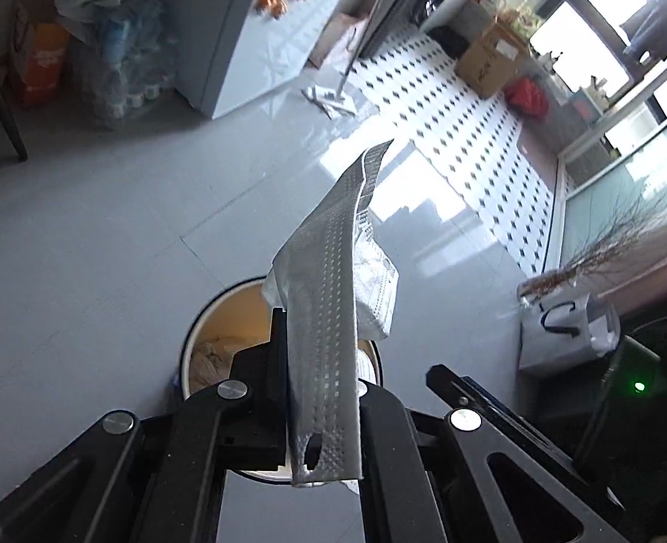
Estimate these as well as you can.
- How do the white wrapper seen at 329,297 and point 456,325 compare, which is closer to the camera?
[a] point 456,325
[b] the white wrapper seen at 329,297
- [b]
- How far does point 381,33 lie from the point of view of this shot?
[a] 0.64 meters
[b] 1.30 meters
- [b]
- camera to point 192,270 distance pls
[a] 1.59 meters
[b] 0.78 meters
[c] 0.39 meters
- [b]
